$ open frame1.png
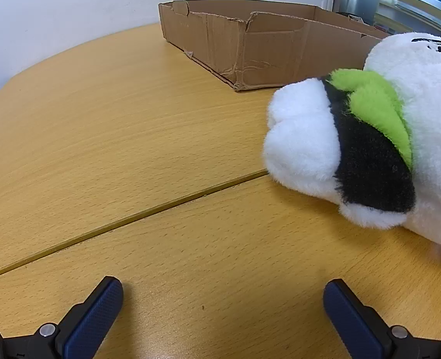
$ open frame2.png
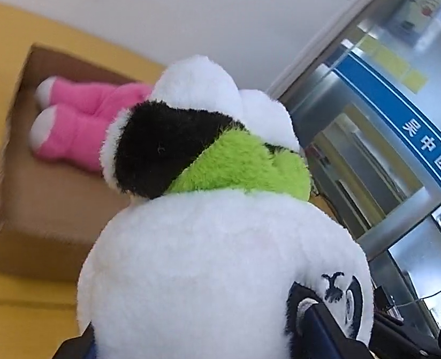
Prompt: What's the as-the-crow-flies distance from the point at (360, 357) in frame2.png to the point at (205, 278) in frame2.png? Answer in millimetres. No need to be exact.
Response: 51

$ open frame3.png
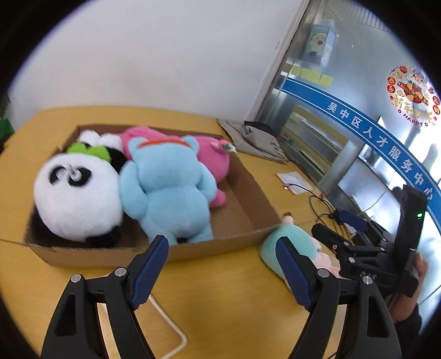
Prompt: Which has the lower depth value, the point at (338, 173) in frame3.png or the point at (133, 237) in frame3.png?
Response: point at (133, 237) in frame3.png

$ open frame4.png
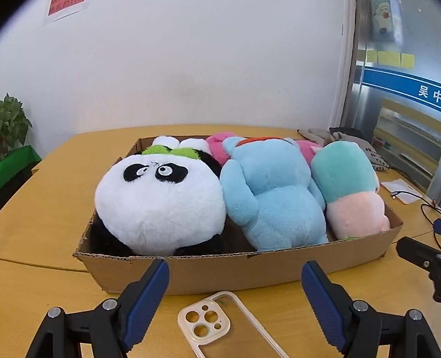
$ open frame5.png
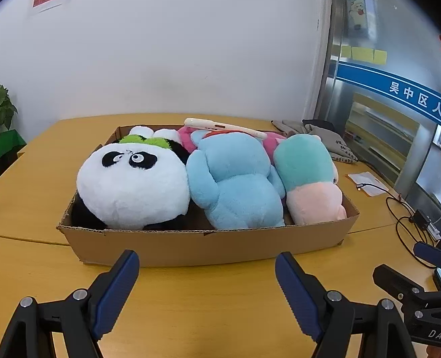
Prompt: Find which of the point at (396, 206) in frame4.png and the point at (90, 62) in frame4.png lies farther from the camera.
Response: point at (90, 62) in frame4.png

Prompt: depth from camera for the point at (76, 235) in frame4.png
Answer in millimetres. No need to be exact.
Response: 309

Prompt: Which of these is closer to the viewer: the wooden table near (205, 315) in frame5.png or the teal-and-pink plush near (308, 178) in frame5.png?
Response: wooden table

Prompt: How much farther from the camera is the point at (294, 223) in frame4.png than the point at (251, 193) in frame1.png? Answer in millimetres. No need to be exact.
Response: 73

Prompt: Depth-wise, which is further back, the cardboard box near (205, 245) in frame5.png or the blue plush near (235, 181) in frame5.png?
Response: blue plush

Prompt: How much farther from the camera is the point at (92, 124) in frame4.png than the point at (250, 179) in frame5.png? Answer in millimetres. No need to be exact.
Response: 578

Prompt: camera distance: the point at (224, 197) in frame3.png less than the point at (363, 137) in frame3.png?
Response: Yes

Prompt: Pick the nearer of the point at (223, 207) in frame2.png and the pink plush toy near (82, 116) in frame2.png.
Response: point at (223, 207) in frame2.png

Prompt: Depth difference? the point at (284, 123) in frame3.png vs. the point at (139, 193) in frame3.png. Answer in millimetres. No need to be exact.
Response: 727

